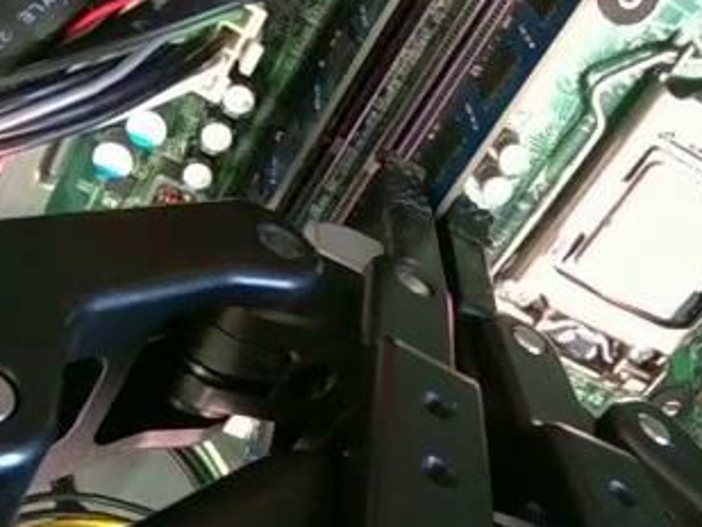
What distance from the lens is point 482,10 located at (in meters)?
0.167

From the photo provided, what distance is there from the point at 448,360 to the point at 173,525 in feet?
0.149

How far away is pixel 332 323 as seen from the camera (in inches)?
4.49

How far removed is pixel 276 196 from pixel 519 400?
0.078 meters

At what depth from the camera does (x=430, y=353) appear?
0.360 ft

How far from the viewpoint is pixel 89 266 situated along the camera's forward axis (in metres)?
0.091

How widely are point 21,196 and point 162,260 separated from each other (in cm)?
11.1

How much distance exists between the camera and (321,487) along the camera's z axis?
0.085m

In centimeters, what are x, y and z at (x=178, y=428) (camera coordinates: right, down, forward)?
(-2.2, 2.1, 11.3)

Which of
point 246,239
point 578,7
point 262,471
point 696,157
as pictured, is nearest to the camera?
point 262,471

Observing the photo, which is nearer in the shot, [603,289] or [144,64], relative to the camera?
[144,64]

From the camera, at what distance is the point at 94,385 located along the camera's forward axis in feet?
0.312

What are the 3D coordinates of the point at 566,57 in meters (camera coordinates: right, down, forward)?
(0.042, -0.040, 0.176)

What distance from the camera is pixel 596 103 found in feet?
0.594

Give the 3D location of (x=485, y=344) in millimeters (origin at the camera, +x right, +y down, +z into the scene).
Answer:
(19, 11, 127)

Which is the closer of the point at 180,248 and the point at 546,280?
the point at 180,248

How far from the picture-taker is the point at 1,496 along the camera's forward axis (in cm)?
6.8

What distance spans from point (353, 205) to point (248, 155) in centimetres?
2.4

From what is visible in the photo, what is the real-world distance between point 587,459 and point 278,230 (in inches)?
1.85

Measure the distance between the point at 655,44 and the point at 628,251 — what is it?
44 mm

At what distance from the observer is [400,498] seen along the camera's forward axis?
78 millimetres

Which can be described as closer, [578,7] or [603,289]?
[578,7]

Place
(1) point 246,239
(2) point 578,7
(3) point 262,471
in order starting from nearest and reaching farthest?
(3) point 262,471 < (1) point 246,239 < (2) point 578,7
